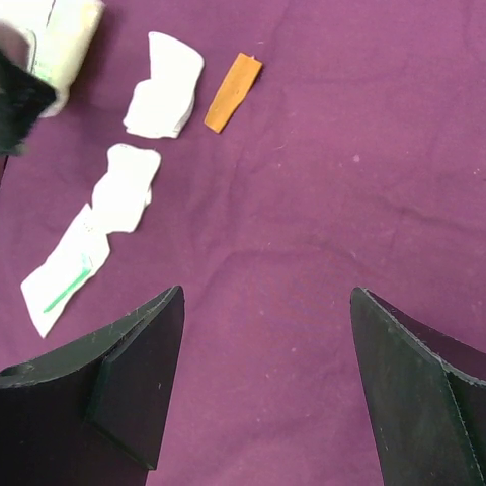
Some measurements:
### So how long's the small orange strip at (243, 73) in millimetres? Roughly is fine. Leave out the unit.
57

